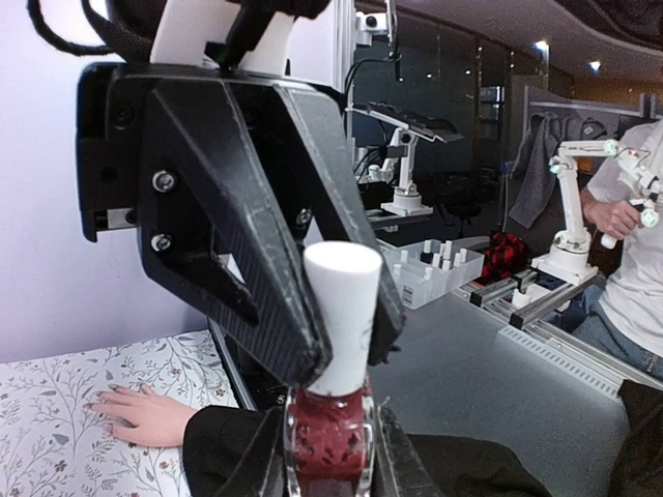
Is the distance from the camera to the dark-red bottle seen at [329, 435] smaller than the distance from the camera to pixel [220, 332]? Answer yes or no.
yes
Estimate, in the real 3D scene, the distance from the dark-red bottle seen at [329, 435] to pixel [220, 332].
I get 569 mm.
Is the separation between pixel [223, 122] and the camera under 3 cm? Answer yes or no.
no
